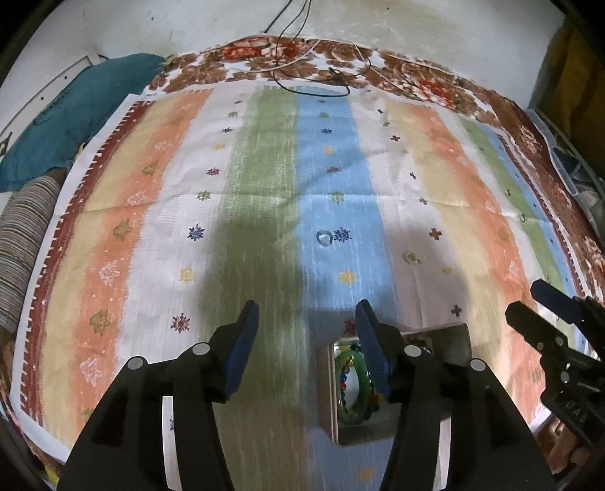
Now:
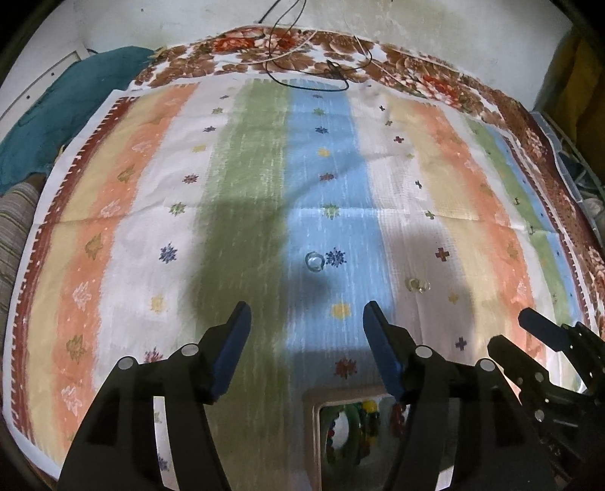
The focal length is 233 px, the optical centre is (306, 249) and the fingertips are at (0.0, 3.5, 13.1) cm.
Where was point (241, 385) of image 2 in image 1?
[262, 341]
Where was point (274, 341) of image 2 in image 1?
[291, 301]
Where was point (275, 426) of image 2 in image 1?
[292, 380]
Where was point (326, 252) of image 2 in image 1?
[334, 230]
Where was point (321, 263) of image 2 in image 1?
[330, 239]
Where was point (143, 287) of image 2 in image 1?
[173, 261]
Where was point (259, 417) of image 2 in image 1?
[278, 370]
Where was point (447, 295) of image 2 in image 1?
[441, 267]
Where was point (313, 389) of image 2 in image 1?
[326, 343]
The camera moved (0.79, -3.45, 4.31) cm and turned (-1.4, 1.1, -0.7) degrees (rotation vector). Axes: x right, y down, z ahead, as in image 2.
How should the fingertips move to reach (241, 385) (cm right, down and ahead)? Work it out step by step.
Same point in image 1: (262, 341)
Lens distortion: too large to triangulate
Estimated depth ≈ 17.5 cm
Right of the camera ≈ -5.8 cm
Down from the camera ≈ 12.2 cm
From the fingertips = (right, down, depth) − fingertips = (-5.8, 12.2, 17.5) − (0.0, 3.5, 13.1) = (-5.8, 8.7, 4.4) cm
Would the fingertips close on that exact spot? no
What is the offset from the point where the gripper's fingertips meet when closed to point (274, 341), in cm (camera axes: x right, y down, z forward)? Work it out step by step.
Same point in image 1: (291, 301)
Lens distortion: too large to triangulate
Estimated depth ≈ 20.1 cm
Right of the camera ≈ -3.0 cm
Down from the camera ≈ 8.5 cm
From the fingertips = (right, down, depth) − fingertips = (-3.0, 8.5, 20.1) − (0.0, 3.5, 13.1) = (-3.0, 5.0, 7.0) cm
Would the fingertips close on that exact spot? no
